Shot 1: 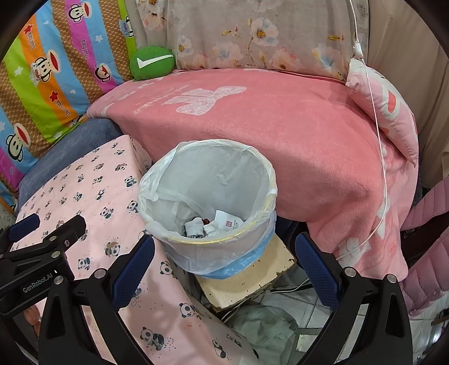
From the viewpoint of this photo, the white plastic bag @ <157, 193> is 12.6 inches away.
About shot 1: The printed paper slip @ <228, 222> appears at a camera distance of 18.4 inches.
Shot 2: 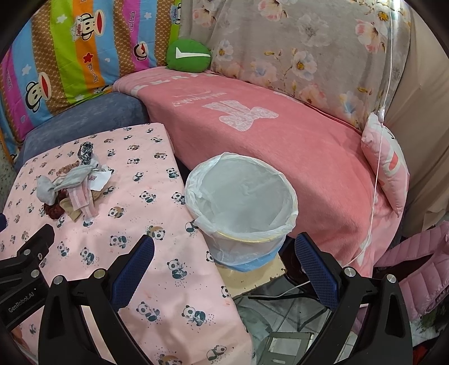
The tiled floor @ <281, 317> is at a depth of 30.8 inches.
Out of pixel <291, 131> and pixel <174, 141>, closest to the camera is pixel <291, 131>.
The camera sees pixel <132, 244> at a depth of 10.3 inches.
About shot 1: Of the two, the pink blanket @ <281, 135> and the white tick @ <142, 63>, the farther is the white tick.
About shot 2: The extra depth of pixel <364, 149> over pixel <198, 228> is 7.3 inches.
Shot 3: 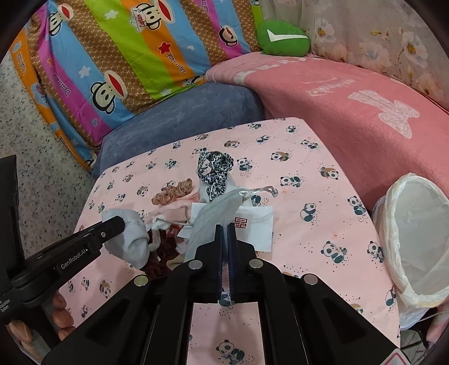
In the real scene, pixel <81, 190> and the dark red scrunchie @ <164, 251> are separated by 27.8 inches, point to point.
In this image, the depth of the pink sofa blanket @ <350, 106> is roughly 12.2 inches.
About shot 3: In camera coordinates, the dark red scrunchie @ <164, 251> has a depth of 8.7 inches.
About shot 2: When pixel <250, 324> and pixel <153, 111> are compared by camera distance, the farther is pixel <153, 111>.
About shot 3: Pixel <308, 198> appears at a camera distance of 9.6 inches.
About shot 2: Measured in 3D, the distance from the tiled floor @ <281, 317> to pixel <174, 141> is 43.1 inches.
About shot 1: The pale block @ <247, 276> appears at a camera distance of 16.2 inches.
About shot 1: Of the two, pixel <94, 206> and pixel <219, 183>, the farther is pixel <219, 183>.
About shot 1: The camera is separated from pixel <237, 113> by 16.4 inches.
